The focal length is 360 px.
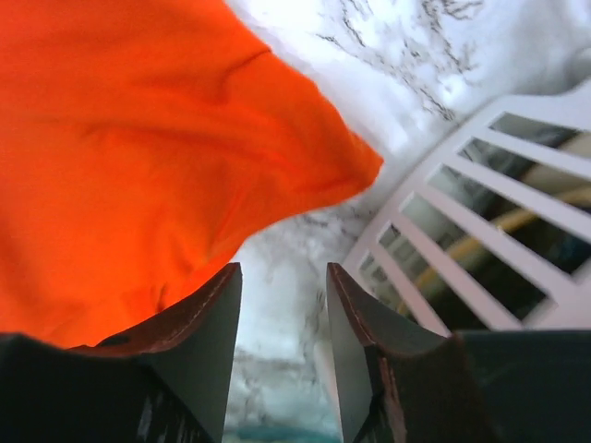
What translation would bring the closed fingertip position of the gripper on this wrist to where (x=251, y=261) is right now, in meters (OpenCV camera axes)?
(-0.024, 0.005, 0.083)

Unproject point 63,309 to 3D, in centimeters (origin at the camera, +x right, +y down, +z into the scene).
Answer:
(-13.0, 4.8, 19.9)

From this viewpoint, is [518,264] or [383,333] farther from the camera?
[518,264]

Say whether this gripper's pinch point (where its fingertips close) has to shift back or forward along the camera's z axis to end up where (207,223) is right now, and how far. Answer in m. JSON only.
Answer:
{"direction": "forward", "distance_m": 0.044}

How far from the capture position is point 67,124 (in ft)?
0.524

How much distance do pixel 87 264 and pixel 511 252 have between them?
20.3cm

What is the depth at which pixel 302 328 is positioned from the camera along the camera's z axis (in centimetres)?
27.4

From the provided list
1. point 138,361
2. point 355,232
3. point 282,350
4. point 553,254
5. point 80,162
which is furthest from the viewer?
point 282,350

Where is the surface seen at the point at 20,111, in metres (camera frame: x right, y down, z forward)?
(-0.119, -0.048, 0.153)

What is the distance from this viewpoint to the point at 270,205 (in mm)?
197

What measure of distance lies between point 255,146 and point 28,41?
0.101 m

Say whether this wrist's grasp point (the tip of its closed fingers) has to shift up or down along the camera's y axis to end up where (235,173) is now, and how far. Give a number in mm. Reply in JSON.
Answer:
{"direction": "up", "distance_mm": 46}

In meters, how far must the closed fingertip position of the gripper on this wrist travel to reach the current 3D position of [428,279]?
0.070

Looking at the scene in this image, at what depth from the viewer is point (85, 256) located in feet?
0.623

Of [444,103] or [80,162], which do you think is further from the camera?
[444,103]

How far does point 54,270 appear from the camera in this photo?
0.188 metres

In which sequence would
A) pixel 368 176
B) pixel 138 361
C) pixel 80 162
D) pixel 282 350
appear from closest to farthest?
pixel 138 361 < pixel 80 162 < pixel 368 176 < pixel 282 350

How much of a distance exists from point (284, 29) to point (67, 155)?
4.64 inches

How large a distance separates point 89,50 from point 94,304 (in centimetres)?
13.6

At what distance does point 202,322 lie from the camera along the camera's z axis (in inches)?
3.61

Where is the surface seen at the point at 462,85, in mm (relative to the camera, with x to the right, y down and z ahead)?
(96, -81, 211)

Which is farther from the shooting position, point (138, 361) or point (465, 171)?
point (465, 171)

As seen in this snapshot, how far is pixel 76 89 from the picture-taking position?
0.153 m

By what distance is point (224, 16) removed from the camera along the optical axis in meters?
0.156

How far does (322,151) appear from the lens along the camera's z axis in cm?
19.1

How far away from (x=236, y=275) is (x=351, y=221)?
0.114m

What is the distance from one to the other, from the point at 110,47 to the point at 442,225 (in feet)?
0.556
